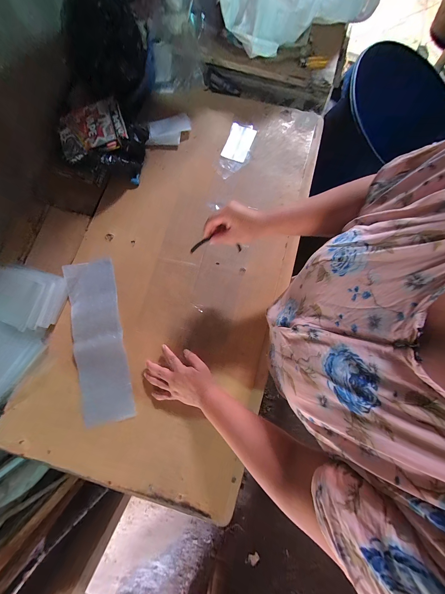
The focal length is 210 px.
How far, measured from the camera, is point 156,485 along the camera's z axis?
0.422 metres

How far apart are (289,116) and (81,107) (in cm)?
54.9

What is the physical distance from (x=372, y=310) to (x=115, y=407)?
1.656 ft

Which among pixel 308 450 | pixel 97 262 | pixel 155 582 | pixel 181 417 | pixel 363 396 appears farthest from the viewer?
pixel 155 582

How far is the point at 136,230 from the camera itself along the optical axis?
53.7 cm

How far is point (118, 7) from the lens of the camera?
0.454 meters

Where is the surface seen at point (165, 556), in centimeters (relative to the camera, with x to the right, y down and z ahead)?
(-33.5, 151.3, 122.3)

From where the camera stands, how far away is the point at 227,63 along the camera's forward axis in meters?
0.618

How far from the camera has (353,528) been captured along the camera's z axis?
0.583ft

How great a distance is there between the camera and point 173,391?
432 mm

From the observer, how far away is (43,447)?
434 millimetres

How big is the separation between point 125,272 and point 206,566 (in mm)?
1701

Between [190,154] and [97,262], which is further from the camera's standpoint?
[190,154]

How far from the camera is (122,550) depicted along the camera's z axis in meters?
1.205

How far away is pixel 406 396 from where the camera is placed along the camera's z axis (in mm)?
177

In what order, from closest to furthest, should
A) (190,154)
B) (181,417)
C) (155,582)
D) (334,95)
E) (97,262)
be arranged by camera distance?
(181,417) → (97,262) → (190,154) → (334,95) → (155,582)

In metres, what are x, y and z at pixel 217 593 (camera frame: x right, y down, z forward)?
(-0.026, 1.527, 1.078)

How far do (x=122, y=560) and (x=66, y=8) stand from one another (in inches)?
89.88

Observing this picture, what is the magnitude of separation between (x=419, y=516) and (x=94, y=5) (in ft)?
3.024

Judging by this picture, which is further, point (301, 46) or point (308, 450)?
point (301, 46)

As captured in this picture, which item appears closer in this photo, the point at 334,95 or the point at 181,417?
the point at 181,417

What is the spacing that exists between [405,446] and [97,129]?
0.777 meters

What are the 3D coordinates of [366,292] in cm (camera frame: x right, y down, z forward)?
(15.5, -0.5, 22.5)
